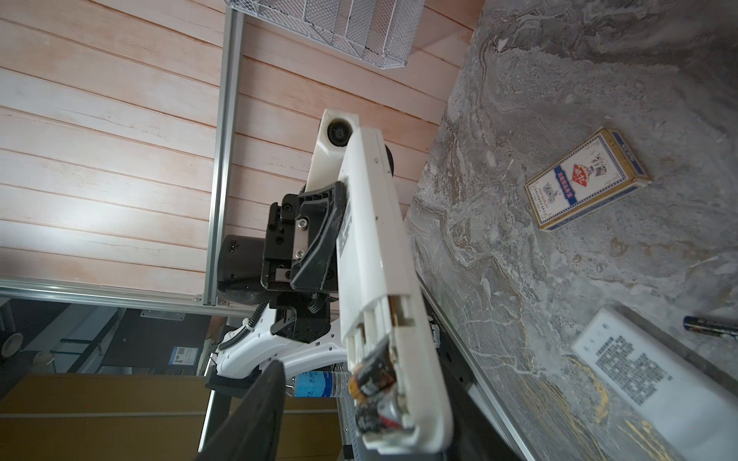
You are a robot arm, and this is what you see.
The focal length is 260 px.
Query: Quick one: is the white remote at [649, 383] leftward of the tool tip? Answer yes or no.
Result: no
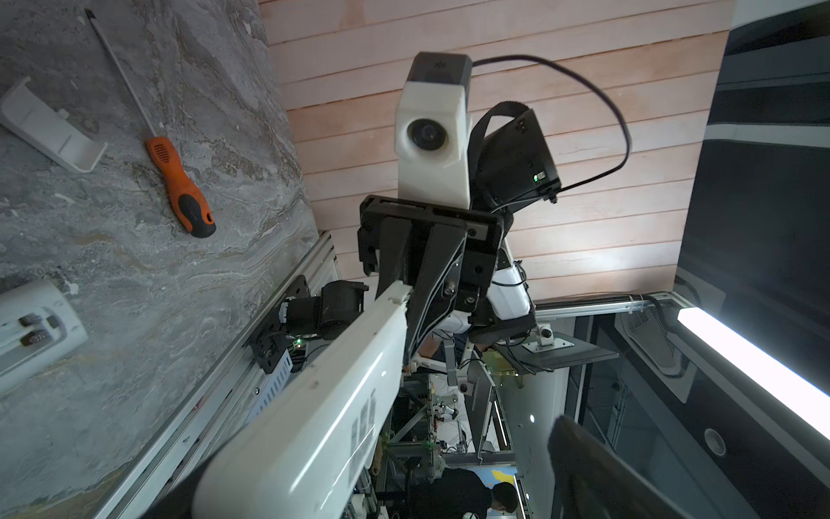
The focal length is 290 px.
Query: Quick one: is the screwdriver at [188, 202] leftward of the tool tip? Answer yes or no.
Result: yes
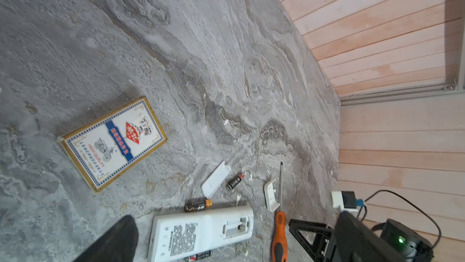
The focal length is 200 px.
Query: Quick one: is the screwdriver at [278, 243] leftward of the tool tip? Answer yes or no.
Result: no
